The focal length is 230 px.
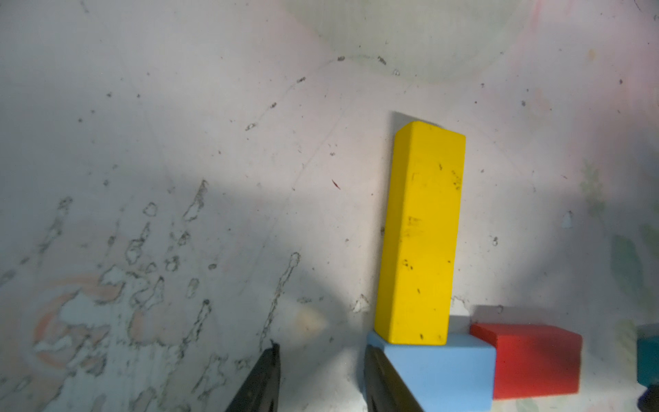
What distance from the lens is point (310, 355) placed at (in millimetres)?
100

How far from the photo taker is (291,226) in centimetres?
9.8

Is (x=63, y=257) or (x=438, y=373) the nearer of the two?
(x=63, y=257)

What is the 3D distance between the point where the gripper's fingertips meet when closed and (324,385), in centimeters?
2.0

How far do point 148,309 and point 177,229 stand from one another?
0.029m

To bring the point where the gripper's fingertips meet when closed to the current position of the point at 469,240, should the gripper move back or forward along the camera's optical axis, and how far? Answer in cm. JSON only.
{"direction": "forward", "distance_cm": 2.6}

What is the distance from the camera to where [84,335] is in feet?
0.263

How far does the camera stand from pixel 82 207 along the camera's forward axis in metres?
0.080

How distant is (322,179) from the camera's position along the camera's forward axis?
10.2 cm

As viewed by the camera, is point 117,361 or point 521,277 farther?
point 521,277

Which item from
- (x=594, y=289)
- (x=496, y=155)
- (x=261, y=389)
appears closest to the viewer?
(x=261, y=389)

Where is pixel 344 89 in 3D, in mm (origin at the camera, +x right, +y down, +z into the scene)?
(9, -54, 105)

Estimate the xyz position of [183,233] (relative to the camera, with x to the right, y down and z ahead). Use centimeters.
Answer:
(-5.4, 0.6, 8.8)

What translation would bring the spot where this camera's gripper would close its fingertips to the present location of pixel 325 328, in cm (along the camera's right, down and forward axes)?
(0.1, -0.4, 0.6)

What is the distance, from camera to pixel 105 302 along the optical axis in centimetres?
8.2

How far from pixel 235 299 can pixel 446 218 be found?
95 millimetres

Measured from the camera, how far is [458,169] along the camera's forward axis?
104 mm

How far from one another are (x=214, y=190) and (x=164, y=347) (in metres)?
0.058

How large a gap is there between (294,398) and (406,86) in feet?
0.467

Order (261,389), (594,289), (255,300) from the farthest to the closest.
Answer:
(594,289), (255,300), (261,389)

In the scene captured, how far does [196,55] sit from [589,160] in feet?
0.744

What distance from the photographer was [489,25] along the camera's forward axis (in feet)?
0.415

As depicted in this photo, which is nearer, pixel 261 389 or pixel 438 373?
pixel 261 389

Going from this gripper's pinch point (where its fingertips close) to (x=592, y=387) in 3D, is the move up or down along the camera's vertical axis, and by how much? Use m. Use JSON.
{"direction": "down", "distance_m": 0.052}

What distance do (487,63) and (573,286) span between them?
136mm

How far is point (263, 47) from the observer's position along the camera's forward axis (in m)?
0.096

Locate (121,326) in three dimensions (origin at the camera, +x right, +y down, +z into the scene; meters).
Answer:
(-0.073, 0.037, 0.083)
